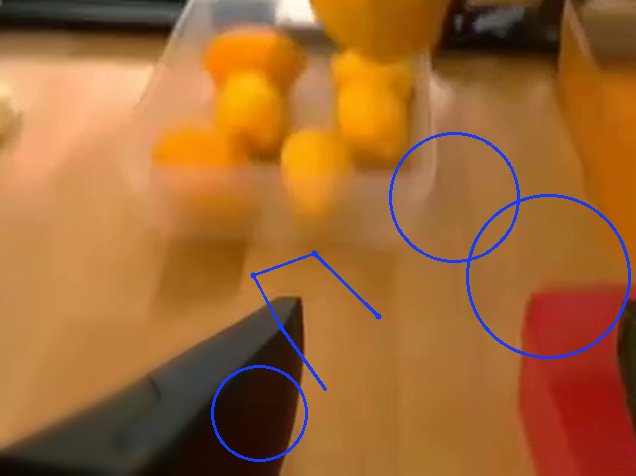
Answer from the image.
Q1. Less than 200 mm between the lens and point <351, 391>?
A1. Nope.

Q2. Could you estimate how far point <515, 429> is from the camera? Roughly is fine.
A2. Roughly 322 mm.

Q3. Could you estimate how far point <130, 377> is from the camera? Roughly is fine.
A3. Roughly 356 mm.

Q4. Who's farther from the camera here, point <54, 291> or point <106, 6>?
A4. Point <106, 6>.

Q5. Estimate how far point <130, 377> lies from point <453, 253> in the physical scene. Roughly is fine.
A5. Roughly 199 mm.

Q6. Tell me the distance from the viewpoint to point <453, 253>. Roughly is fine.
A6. Roughly 406 mm.

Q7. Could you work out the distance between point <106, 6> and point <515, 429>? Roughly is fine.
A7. Roughly 508 mm.

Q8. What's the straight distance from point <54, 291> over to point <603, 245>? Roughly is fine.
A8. Roughly 339 mm.

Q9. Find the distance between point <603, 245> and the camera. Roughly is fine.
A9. Roughly 407 mm.

